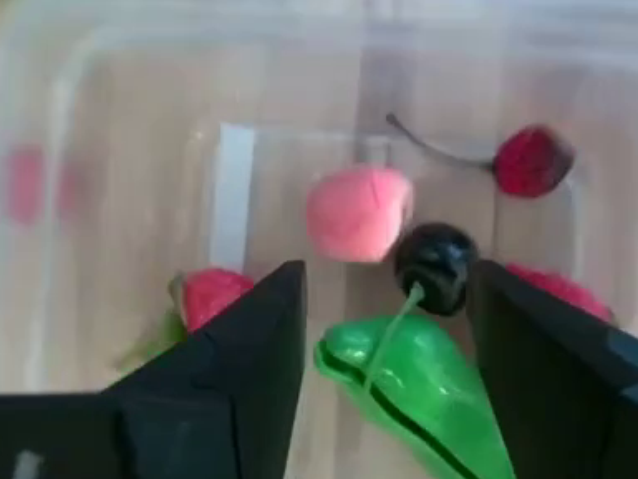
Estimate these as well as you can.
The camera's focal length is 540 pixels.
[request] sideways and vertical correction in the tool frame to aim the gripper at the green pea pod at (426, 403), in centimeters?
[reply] right 1 and down 4
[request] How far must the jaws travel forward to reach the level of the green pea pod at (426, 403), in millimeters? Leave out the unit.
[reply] 12
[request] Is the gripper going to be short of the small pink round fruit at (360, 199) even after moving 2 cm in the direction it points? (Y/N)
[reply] Y
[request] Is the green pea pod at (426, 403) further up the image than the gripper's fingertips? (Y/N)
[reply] N
